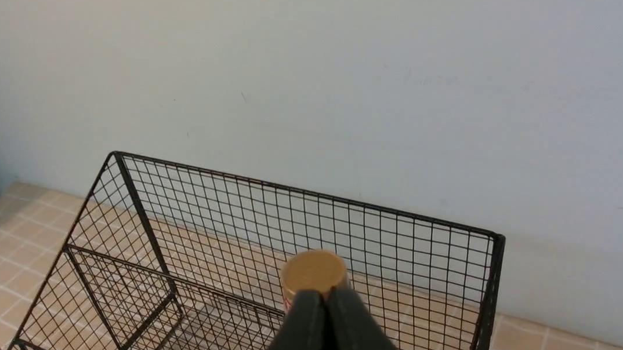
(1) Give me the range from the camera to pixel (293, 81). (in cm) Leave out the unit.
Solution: 55.3
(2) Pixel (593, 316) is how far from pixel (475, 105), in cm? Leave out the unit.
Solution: 28.0
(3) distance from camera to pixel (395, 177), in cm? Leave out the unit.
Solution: 57.3
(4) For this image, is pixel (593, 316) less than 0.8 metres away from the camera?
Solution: Yes.
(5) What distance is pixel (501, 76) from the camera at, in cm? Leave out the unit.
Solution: 46.2
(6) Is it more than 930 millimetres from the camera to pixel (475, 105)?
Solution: No.
